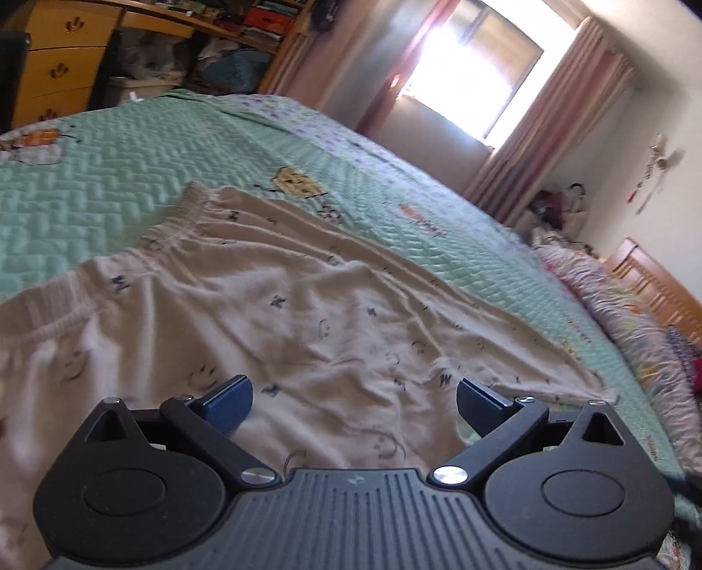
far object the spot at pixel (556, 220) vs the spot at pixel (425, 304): spot at pixel (556, 220)
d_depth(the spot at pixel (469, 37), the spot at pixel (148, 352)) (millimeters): 1957
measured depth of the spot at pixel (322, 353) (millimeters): 195
